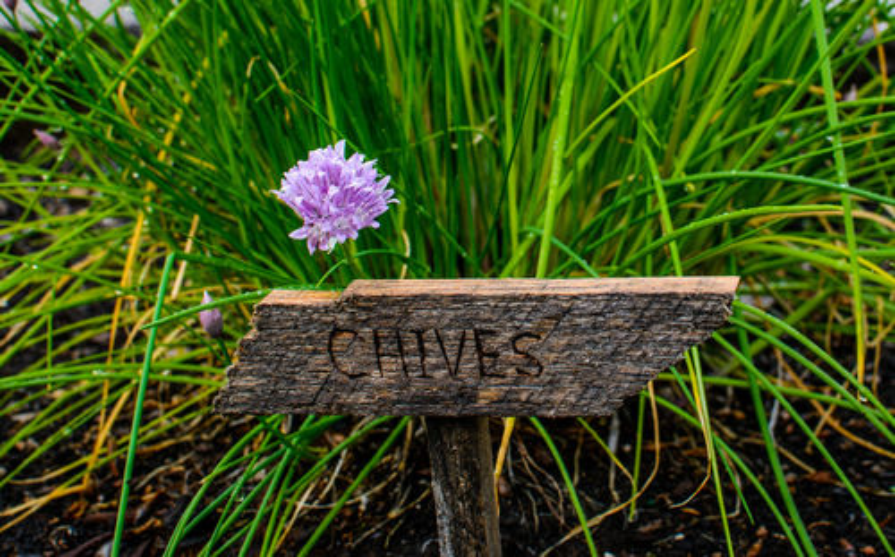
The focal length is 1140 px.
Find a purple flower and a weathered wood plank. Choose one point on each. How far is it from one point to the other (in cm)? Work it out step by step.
Purple flower: pixel (333, 196), depth ~ 36.8 cm
Weathered wood plank: pixel (471, 346), depth ~ 37.1 cm
Difference in the image plane ~ 6.6 cm
Depth difference = 37.1 - 36.8 = 0.3 cm
Distance = sqrt(difference in the image plane**2 + depth difference**2) = sqrt(6.6**2 + 0.3**2) = 6.6 cm
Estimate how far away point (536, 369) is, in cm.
37.2
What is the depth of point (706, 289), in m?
0.346
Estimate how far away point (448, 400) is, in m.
0.382
